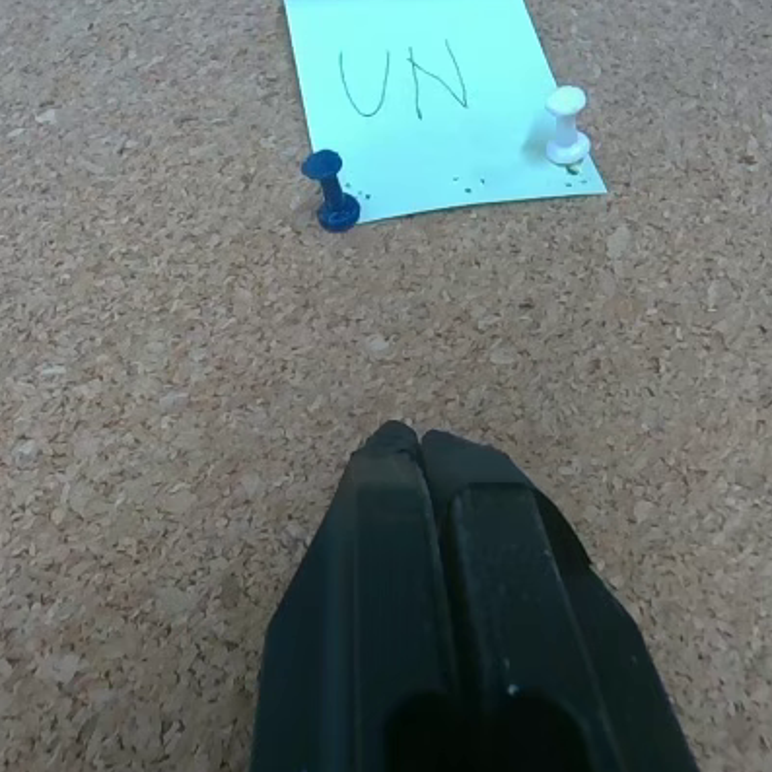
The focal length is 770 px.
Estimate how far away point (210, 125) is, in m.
0.148
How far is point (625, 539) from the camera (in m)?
0.101
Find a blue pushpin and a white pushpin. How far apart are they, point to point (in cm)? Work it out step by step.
Blue pushpin: at (337, 197), depth ≈ 12.9 cm
White pushpin: at (566, 123), depth ≈ 13.3 cm
Gap across the image ≈ 4.2 cm
Depth gap = 13.3 − 12.9 = 0.4 cm
Distance = √(gap across the image² + depth gap²) = √(4.2² + 0.4²) = 4.2 cm
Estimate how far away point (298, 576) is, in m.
0.077
